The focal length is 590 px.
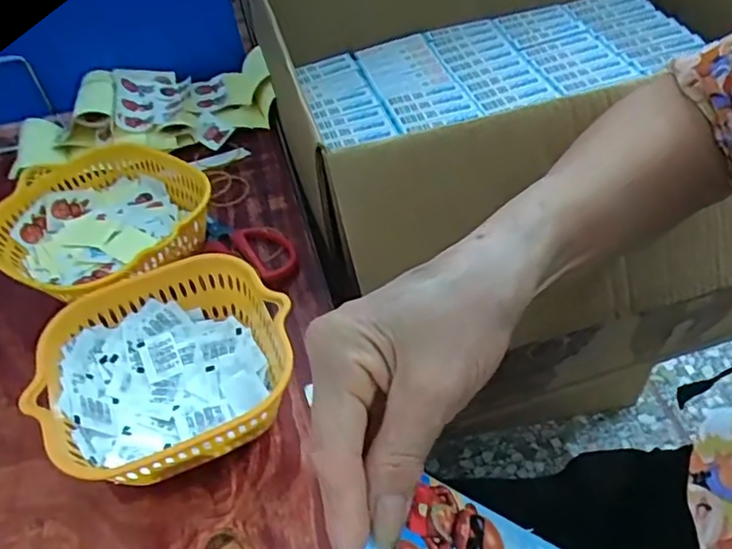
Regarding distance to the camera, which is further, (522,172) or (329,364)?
(522,172)

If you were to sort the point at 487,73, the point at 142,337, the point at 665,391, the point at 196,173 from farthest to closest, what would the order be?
1. the point at 665,391
2. the point at 487,73
3. the point at 196,173
4. the point at 142,337

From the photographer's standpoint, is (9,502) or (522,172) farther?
(522,172)

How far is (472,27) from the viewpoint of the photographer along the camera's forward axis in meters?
0.74

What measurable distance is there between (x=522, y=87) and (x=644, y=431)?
65.4cm

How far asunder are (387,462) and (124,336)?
249mm

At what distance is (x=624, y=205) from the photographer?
0.975ft

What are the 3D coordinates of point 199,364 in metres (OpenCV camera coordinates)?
(-0.110, 0.060, 0.395)

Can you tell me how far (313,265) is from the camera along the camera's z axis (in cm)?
48.3

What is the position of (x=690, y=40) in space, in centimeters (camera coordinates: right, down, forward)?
(36.8, -26.6, 66.5)

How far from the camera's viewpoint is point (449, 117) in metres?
0.62

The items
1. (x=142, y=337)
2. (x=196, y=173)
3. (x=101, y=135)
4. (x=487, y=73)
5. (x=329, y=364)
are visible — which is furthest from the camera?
(x=487, y=73)

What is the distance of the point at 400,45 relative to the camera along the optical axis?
714mm

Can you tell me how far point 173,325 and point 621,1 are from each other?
2.185 feet

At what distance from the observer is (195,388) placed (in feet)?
1.25

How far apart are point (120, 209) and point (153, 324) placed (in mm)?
138

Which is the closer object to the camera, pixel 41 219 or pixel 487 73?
pixel 41 219

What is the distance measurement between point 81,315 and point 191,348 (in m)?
0.07

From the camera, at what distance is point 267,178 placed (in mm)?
549

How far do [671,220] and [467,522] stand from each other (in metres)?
0.20

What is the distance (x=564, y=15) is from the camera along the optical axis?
2.382 ft

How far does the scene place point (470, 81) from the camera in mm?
673

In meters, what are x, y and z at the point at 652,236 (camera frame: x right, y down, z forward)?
(0.159, -0.021, 0.326)
